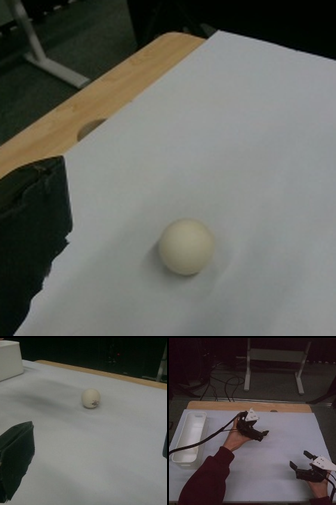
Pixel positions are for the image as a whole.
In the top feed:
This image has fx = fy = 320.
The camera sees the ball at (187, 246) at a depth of 0.22 meters.
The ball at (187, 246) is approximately 0.04 meters in width.
